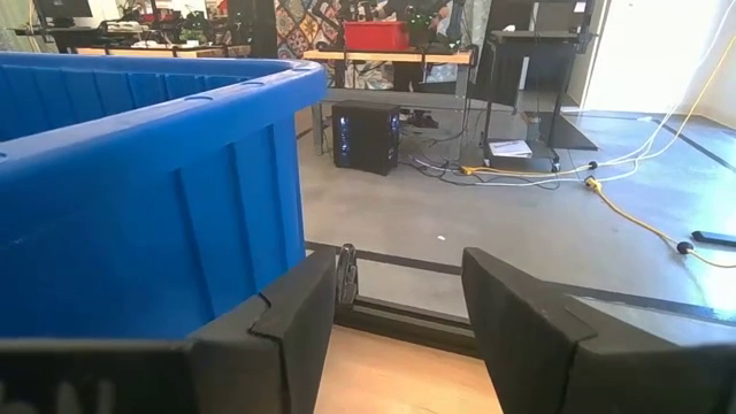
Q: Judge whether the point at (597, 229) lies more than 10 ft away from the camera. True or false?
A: False
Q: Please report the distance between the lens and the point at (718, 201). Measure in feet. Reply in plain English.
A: About 7.8 ft.
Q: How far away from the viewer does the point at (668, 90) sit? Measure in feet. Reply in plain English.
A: I'd estimate 13.2 ft.
